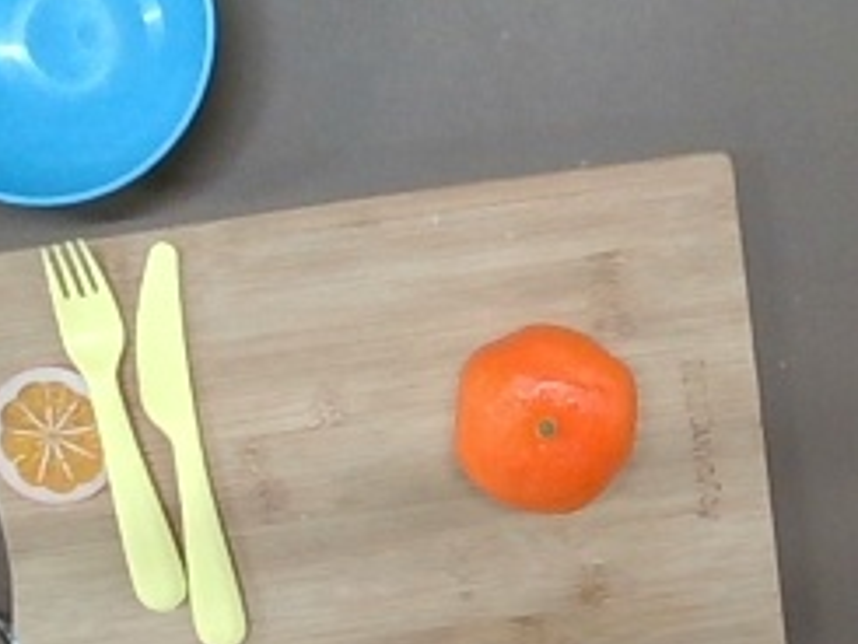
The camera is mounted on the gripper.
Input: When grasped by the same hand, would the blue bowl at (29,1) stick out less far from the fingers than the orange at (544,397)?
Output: no
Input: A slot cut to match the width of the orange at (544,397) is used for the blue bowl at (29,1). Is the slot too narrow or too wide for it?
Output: too narrow
